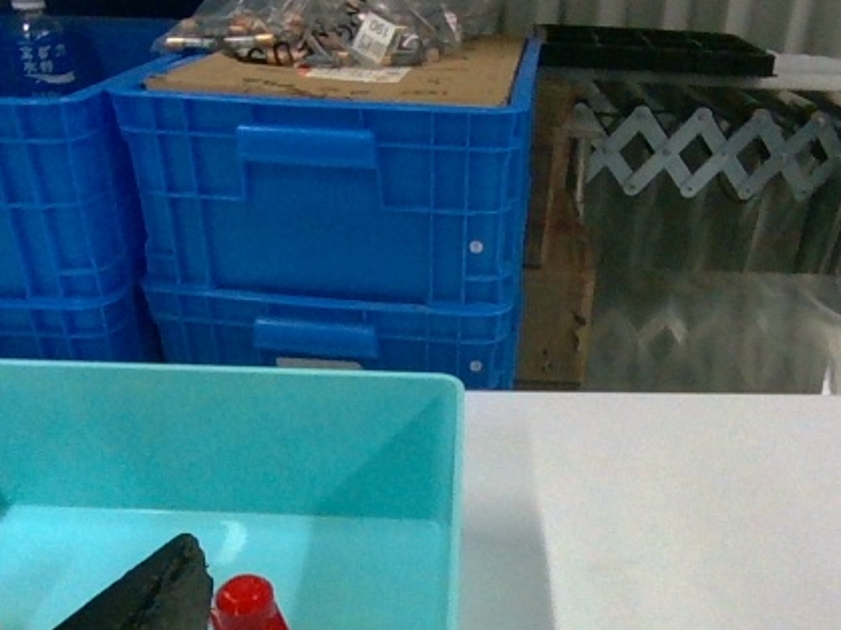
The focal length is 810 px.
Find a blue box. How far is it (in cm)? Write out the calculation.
Location: (306, 198)
Edge pixels: (144, 203), (527, 172)
Apparent span = √((527 − 144)² + (203 − 172)²) = 384 px
Actual span ≈ 30.3 cm
Depth = focal length × actual span / apparent span = 810 × 30.3 / 384 = 63.9 cm
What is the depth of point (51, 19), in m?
0.857
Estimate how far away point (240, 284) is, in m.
0.669
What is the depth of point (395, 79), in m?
0.740
